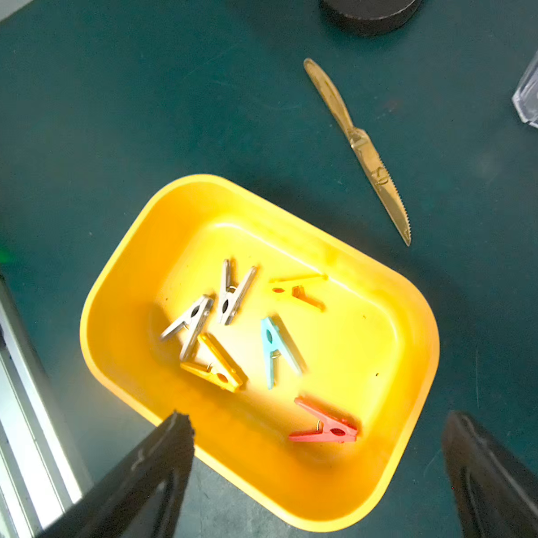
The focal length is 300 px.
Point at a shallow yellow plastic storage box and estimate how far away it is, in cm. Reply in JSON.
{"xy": [367, 344], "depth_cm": 27.1}
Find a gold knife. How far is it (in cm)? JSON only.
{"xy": [358, 139], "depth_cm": 32.1}
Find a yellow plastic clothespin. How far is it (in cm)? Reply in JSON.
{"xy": [221, 372], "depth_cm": 27.0}
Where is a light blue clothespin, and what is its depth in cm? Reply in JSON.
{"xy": [272, 340], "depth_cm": 27.4}
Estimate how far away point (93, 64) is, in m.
0.374
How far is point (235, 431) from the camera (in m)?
0.240
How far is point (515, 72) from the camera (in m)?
0.330
